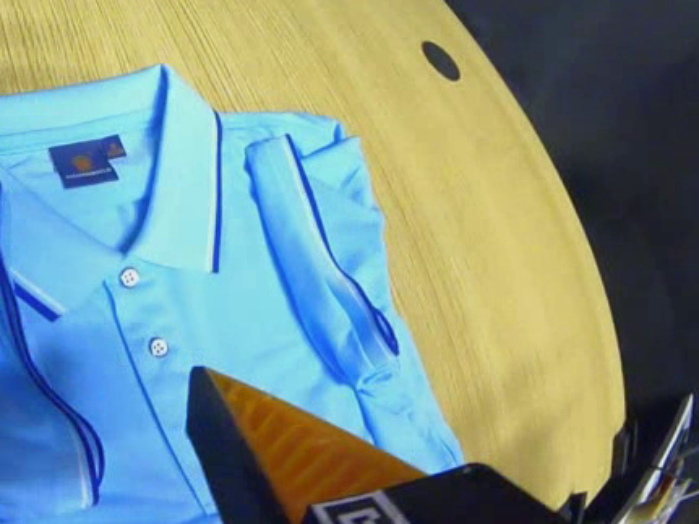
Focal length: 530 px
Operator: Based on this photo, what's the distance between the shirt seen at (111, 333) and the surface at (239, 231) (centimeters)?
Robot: ~9.5 centimeters
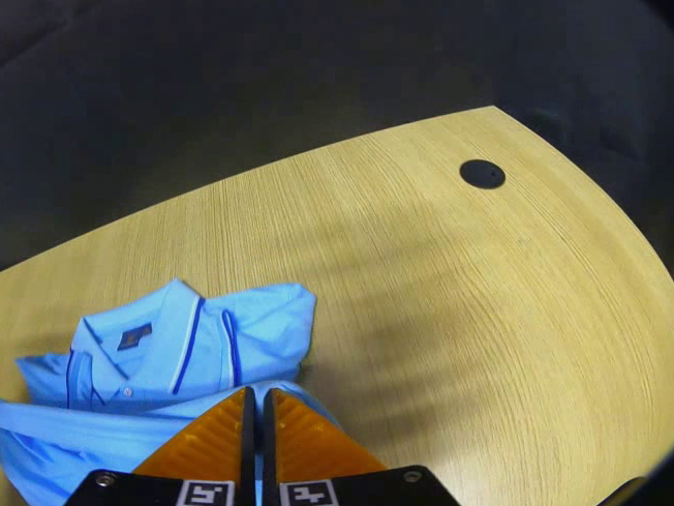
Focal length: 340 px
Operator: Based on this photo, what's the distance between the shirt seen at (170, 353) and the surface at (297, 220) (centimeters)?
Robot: ~18.6 centimeters
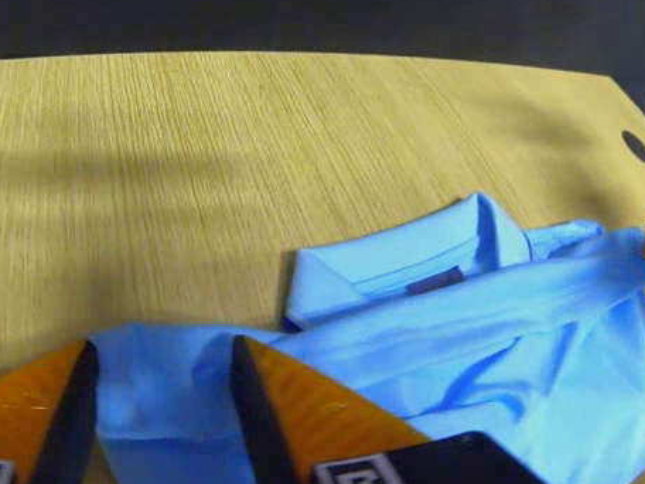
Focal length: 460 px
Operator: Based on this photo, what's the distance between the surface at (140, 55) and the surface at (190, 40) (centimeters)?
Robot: ~3.8 centimeters
